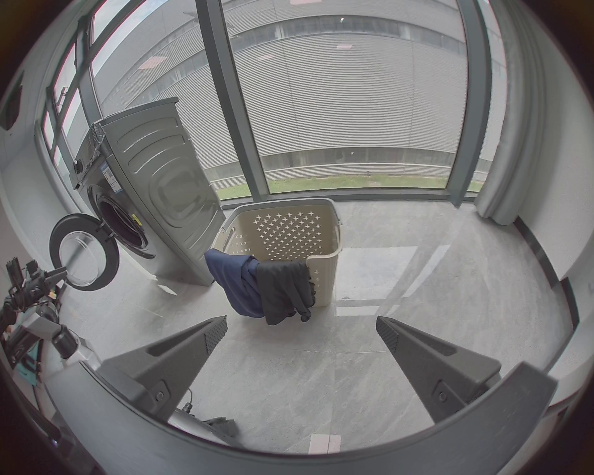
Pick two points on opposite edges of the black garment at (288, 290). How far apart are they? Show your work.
Physical size ≈ 15.0 cm
Opposite edges: (260, 294), (313, 287)
Apparent size = √((313 - 260)² + (294 - 287)²) = 53 px
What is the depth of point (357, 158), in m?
0.962
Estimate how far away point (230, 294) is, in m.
0.462
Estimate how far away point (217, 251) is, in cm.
42.8
